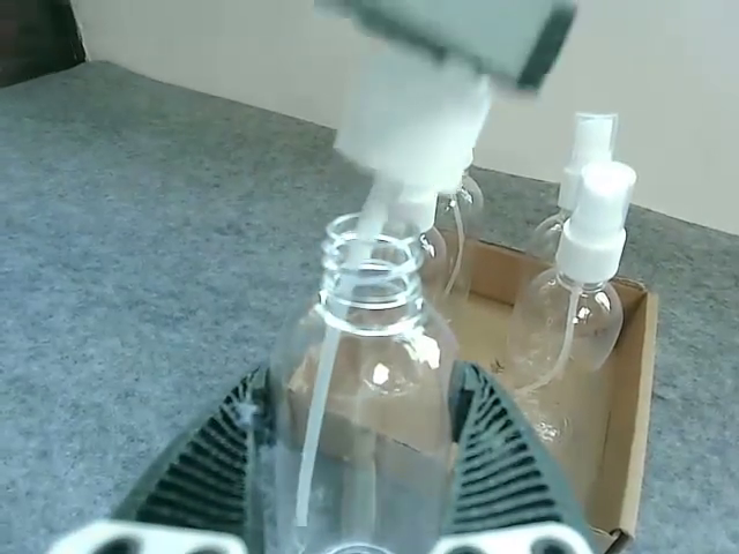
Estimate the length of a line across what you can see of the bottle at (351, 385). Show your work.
Real size ≈ 3.7 cm
Endpoints: (271, 385), (448, 385)
Size in the image = 448 − 271 = 177 px
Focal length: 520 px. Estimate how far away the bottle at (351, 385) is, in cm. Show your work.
Distance from the camera = focal length × real size ÷ size in the image = 520 × 3.7 ÷ 177 = 10.9 cm
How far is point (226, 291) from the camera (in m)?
0.347
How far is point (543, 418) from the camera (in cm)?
27.7
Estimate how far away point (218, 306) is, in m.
0.336
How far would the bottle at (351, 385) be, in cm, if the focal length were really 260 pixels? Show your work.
Distance from the camera = focal length × real size ÷ size in the image = 260 × 3.7 ÷ 177 = 5.4 cm
